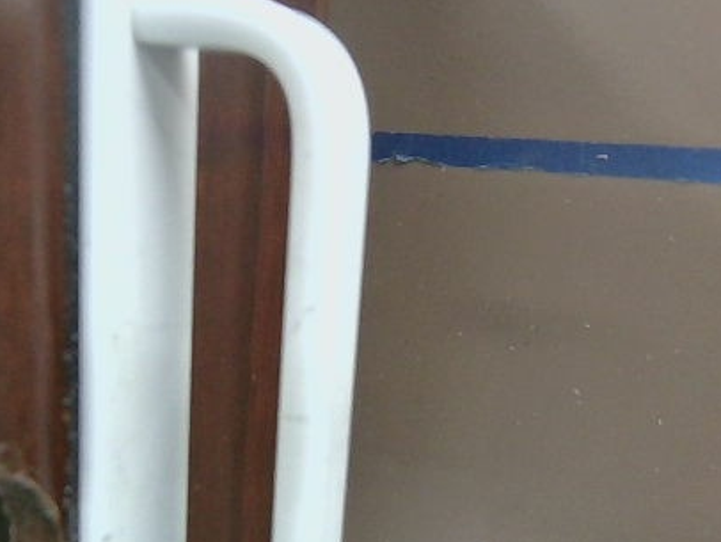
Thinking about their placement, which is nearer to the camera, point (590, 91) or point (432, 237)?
point (590, 91)

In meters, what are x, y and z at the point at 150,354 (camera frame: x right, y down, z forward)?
(-0.036, 0.014, 0.139)

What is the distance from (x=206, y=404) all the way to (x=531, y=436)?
0.397 ft

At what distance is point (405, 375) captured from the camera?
0.28m

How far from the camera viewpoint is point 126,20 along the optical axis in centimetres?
12.8

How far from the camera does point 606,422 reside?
26.0 centimetres

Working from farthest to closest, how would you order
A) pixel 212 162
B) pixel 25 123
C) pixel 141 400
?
1. pixel 212 162
2. pixel 141 400
3. pixel 25 123

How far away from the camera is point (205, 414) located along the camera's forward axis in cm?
19.2

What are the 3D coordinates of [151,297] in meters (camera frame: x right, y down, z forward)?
(-0.035, 0.005, 0.138)

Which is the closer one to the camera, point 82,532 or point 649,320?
point 82,532

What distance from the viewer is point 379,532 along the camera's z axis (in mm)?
290

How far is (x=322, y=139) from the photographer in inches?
4.89

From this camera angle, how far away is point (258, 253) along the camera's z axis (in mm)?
209

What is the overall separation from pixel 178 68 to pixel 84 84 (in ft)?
0.06

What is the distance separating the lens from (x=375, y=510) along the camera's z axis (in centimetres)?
29.0

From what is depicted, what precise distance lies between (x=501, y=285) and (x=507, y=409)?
1.62 inches

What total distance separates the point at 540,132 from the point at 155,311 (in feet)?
0.51

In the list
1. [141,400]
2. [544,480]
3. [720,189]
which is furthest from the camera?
[544,480]

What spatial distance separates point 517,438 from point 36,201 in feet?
0.63

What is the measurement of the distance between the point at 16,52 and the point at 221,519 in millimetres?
127

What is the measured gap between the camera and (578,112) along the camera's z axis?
0.823ft

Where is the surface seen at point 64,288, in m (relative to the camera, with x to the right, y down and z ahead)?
(-0.046, 0.003, 0.126)
